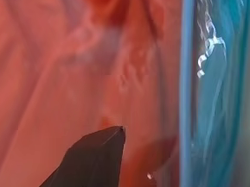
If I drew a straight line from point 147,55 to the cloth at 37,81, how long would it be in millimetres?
49 mm
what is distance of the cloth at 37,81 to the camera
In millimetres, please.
150 mm
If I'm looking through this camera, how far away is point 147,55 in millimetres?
132 mm
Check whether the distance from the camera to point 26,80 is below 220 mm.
Yes
